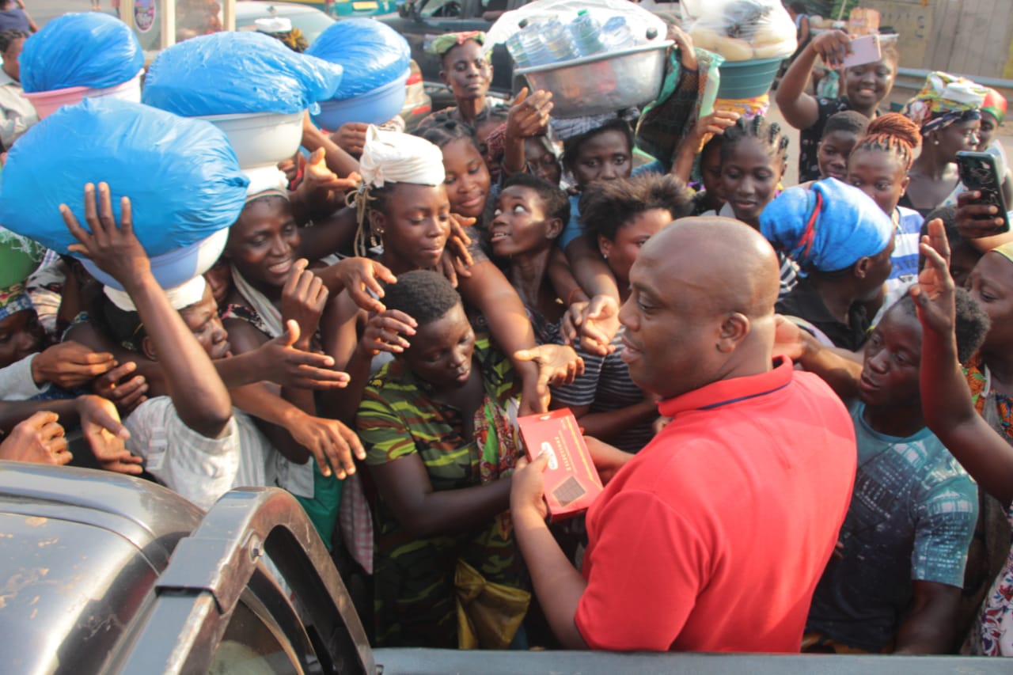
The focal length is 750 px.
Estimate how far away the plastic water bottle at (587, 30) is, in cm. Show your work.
Edge pixels: (579, 11), (593, 54)
True size ≈ 17.1 cm
Apparent size = sqrt((593 - 579)^2 + (54 - 11)^2) = 45 px
Depth = focal length * true size / apparent size = 750 * 17.1 / 45 = 285.0 cm
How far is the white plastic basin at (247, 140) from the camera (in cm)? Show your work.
Edge pixels: (203, 117), (304, 114)
True size ≈ 33.2 cm
Apparent size = sqrt((304 - 203)^2 + (117 - 114)^2) = 101 px
Depth = focal length * true size / apparent size = 750 * 33.2 / 101 = 246.5 cm
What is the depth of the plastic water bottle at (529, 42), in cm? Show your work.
Edge pixels: (527, 25), (535, 66)
True size ≈ 16.7 cm
Apparent size = sqrt((535 - 527)^2 + (66 - 25)^2) = 42 px
Depth = focal length * true size / apparent size = 750 * 16.7 / 42 = 298.2 cm
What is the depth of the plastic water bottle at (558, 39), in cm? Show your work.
Edge pixels: (553, 17), (566, 60)
True size ≈ 17.3 cm
Apparent size = sqrt((566 - 553)^2 + (60 - 17)^2) = 45 px
Depth = focal length * true size / apparent size = 750 * 17.3 / 45 = 288.3 cm
